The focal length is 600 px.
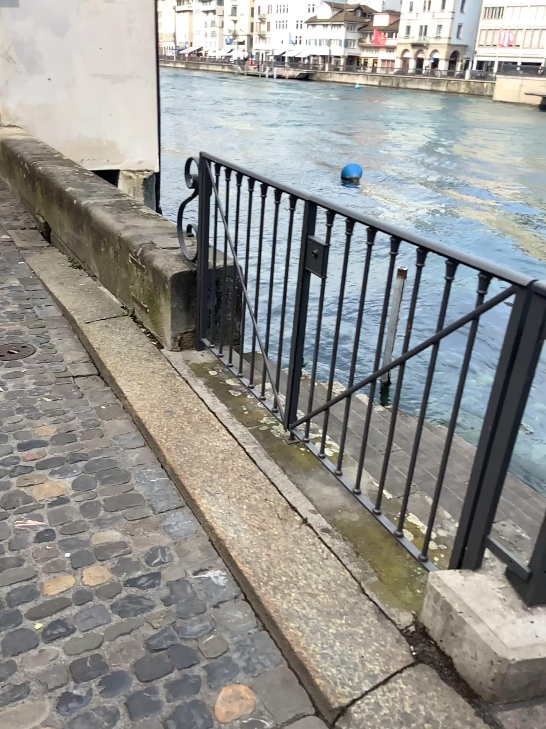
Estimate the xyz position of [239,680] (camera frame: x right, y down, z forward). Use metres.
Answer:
(-0.09, 0.87, 1.62)

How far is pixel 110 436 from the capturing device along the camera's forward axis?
8.88 feet

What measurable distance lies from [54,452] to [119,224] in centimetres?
199

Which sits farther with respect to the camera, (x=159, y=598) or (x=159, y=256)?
(x=159, y=256)

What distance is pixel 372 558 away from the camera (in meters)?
1.98

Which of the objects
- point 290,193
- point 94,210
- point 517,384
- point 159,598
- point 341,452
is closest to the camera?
point 517,384

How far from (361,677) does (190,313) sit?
2.04 meters

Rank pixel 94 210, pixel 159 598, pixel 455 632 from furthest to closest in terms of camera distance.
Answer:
pixel 94 210, pixel 159 598, pixel 455 632

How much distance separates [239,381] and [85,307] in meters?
1.49

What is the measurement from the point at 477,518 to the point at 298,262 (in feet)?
3.57

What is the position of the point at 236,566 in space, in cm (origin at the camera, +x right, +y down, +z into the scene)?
(-12, 68, 196)

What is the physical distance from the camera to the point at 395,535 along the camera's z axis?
210 cm

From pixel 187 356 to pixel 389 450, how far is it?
118cm

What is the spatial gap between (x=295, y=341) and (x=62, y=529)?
3.55 feet

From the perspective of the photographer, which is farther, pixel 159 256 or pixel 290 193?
pixel 159 256

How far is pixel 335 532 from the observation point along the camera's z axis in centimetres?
208

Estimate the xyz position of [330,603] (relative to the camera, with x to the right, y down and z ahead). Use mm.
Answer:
(173, 737, 1798)

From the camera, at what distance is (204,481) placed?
2.32 meters

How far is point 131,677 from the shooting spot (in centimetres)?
160

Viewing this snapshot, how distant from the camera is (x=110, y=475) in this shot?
2.42 meters

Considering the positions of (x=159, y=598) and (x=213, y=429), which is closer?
(x=159, y=598)

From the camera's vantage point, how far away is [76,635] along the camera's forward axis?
1707 mm

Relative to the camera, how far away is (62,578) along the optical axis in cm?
189
